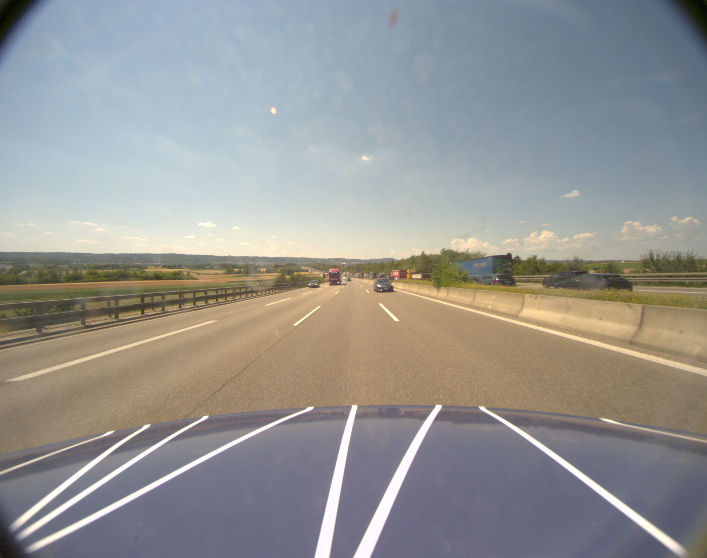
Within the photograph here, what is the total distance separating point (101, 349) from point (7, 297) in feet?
349

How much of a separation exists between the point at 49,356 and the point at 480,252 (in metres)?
77.1

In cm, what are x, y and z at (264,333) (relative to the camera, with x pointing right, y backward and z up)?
(-300, -820, -169)

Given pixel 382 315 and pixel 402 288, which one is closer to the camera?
pixel 382 315

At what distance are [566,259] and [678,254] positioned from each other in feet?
41.1

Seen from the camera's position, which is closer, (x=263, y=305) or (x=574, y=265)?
(x=263, y=305)

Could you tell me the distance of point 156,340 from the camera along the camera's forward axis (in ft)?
25.3

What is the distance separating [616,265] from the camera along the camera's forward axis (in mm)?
28096

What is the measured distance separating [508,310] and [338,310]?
7684 mm

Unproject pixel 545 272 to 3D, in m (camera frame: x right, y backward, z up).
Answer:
(29.03, -37.84, 1.37)

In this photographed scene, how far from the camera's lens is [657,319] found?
4.73 m

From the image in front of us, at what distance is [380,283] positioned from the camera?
29.2 metres

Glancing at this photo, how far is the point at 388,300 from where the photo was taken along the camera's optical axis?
17.0m

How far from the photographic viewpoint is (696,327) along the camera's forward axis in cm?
419

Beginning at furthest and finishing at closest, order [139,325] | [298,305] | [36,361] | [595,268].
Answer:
[595,268], [298,305], [139,325], [36,361]

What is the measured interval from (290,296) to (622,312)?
23.3 meters

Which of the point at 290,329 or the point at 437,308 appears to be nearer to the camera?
the point at 290,329

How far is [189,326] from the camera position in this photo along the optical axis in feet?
33.0

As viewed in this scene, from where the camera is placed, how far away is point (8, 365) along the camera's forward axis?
573 centimetres

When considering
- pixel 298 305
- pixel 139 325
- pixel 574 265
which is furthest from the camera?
pixel 574 265

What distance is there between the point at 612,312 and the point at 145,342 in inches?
481

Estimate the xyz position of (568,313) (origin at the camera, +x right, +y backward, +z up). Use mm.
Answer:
(5757, -6709, -856)

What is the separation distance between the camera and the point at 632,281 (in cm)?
1302
